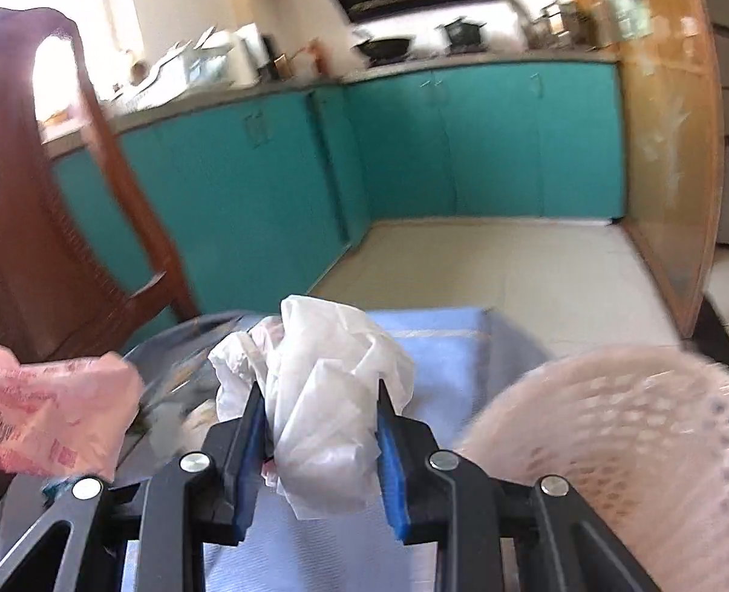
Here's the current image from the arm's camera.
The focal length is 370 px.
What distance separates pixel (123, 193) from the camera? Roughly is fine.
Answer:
Estimated at 16 in.
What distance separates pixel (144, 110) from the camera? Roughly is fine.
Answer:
Estimated at 26 in.
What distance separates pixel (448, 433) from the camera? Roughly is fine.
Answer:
Estimated at 11 in.
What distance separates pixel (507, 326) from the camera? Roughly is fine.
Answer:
Estimated at 16 in.
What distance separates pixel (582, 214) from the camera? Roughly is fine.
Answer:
Estimated at 59 in.
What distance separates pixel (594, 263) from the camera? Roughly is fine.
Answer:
Estimated at 49 in.
